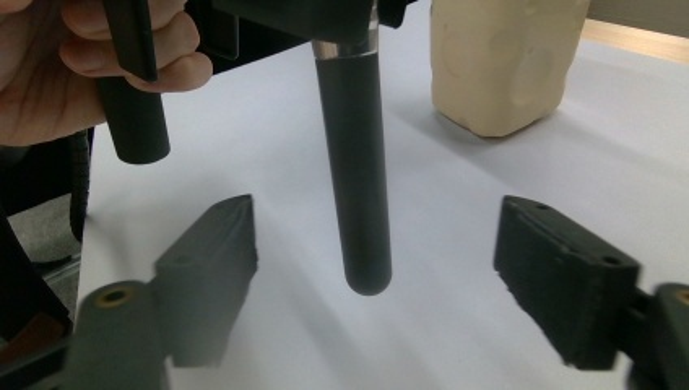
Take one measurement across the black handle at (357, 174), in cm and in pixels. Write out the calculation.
Real size: about 1.5 cm
Endpoints: (332, 177), (383, 173)
Size in the image = sqrt((383 - 332)^2 + (177 - 173)^2) = 51 px
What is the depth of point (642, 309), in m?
0.065
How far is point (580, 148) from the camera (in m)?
0.250
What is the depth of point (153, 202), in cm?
29.2
